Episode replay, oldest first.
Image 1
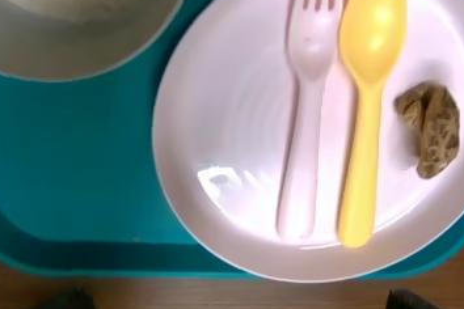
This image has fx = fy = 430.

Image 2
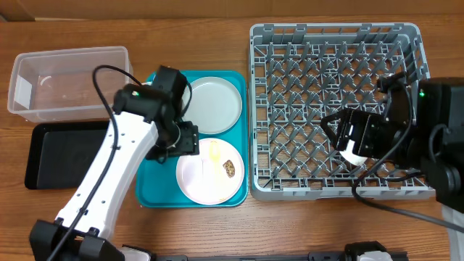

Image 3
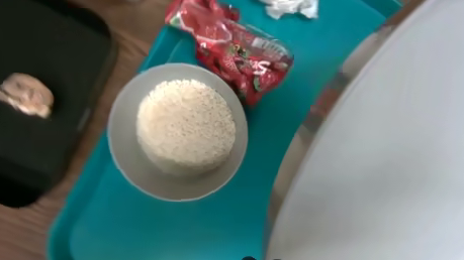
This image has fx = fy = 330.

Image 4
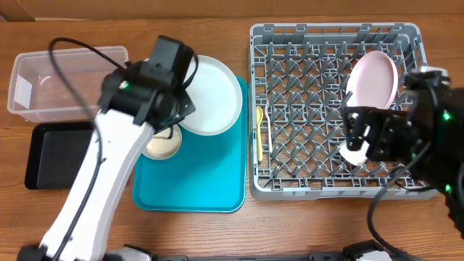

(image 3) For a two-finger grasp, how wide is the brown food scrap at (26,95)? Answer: ~3.4cm
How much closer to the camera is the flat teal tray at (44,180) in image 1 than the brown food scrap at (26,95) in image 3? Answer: 6.0cm
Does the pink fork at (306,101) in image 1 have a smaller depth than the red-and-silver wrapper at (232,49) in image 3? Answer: yes
